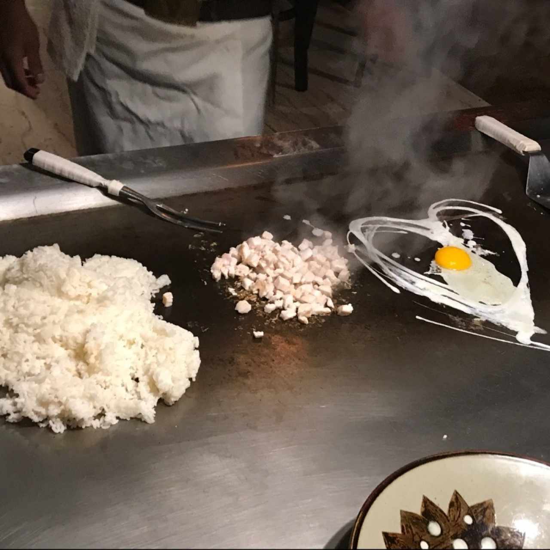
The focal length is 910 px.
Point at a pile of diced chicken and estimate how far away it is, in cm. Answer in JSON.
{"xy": [287, 274], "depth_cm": 99.6}
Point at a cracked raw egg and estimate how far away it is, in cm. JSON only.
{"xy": [472, 276], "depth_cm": 105.3}
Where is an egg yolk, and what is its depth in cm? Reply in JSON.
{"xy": [453, 258], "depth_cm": 106.4}
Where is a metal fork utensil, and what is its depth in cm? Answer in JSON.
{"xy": [116, 190], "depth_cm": 107.7}
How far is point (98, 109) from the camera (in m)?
1.245
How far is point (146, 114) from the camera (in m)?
1.230
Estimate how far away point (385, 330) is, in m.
0.965
